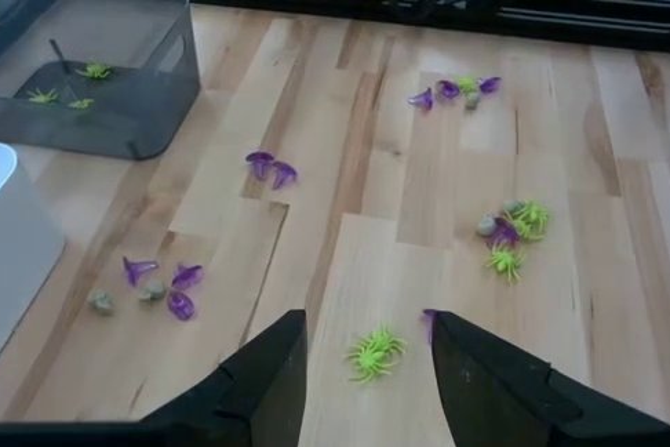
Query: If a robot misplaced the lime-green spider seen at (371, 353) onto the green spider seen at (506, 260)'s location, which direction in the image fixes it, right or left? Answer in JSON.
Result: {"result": "left"}
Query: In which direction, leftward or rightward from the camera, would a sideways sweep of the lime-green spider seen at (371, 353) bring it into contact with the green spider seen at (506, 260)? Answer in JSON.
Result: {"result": "rightward"}
